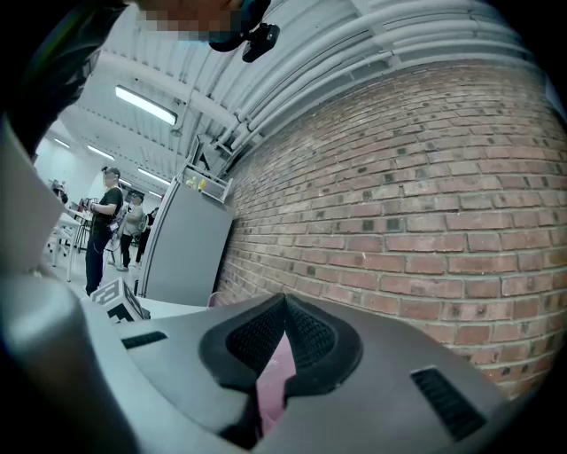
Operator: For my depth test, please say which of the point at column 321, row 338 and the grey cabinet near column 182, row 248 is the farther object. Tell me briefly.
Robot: I think the grey cabinet near column 182, row 248.
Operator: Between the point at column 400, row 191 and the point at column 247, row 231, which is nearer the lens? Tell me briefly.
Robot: the point at column 400, row 191
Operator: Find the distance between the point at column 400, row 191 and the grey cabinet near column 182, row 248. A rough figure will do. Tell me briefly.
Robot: Around 122 cm.
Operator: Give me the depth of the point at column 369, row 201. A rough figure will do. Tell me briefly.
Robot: Its depth is about 42 cm.
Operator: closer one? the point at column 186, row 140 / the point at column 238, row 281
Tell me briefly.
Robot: Closer: the point at column 238, row 281
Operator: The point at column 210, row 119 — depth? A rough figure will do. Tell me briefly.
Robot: It's roughly 162 cm from the lens.
